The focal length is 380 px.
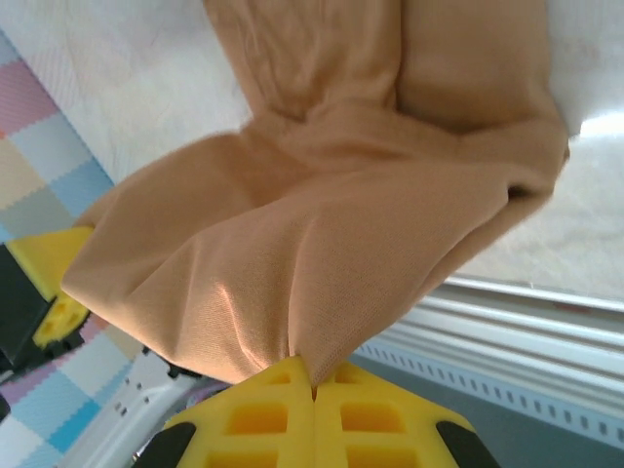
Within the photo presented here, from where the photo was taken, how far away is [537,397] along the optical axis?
31.6 centimetres

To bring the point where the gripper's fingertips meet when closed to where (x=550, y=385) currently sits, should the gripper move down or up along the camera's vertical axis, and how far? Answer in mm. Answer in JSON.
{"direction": "down", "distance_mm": 82}

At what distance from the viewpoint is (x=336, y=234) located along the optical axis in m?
0.107

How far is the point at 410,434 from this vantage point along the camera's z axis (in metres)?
0.059

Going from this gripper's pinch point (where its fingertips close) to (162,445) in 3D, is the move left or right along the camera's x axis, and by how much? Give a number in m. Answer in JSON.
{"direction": "left", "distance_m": 0.023}

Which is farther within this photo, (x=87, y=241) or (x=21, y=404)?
(x=21, y=404)

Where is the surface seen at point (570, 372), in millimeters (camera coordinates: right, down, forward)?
(191, 100, 275)

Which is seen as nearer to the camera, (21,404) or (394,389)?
(394,389)

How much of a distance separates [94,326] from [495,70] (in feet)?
2.392

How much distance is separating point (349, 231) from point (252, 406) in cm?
5.4

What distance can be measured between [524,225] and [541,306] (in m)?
0.068

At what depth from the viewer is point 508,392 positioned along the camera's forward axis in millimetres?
338

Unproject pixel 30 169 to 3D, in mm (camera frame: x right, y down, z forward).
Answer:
(-443, -106, 607)

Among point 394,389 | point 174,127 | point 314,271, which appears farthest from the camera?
point 174,127

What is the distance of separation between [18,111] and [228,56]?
1.638 feet

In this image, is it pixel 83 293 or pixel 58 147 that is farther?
pixel 58 147

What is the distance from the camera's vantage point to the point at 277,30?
246mm

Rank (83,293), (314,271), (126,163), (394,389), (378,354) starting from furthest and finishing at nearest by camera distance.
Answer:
(126,163)
(378,354)
(83,293)
(314,271)
(394,389)

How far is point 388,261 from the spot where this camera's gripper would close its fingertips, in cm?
3.5

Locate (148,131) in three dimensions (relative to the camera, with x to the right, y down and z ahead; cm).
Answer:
(-18.5, -12.2, 44.5)

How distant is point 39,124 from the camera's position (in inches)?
24.06

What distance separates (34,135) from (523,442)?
78.2 centimetres

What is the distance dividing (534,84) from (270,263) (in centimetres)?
14.7

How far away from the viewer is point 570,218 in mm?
207

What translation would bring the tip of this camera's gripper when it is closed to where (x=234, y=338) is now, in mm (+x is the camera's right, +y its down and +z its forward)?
(-23, -4, 20)

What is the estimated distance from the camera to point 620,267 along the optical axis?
0.678 feet

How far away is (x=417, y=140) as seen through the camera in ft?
0.670
